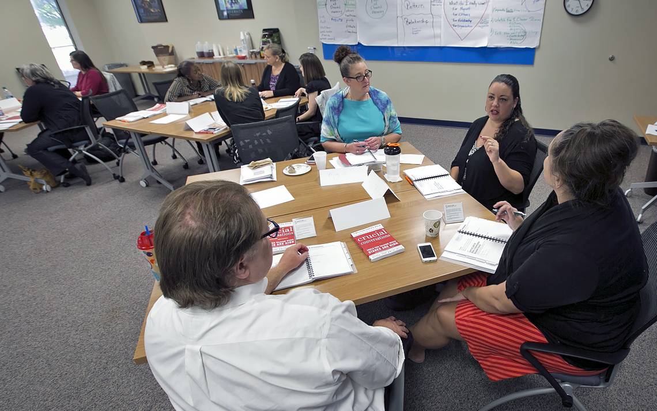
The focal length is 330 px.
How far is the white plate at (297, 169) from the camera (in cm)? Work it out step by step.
Opposite edges: (282, 171), (311, 168)
True span ~ 18.7 cm
Apparent span = sqrt((311 - 282)**2 + (171 - 168)**2) = 29 px
Depth = focal length * true span / apparent span = 330 * 18.7 / 29 = 212.8 cm
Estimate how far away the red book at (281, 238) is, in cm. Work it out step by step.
Opposite edges: (282, 223), (282, 252)
True span ~ 13.3 cm
Apparent span = 252 - 223 = 29 px
Depth = focal length * true span / apparent span = 330 * 13.3 / 29 = 151.3 cm
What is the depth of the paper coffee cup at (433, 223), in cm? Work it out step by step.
Opposite edges: (432, 209), (432, 237)
True span ~ 11.9 cm
Apparent span = 237 - 209 = 28 px
Depth = focal length * true span / apparent span = 330 * 11.9 / 28 = 140.2 cm
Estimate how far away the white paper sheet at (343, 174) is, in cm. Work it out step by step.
Opposite edges: (319, 178), (367, 173)
True span ~ 29.6 cm
Apparent span = sqrt((367 - 319)**2 + (178 - 173)**2) = 48 px
Depth = focal length * true span / apparent span = 330 * 29.6 / 48 = 203.5 cm
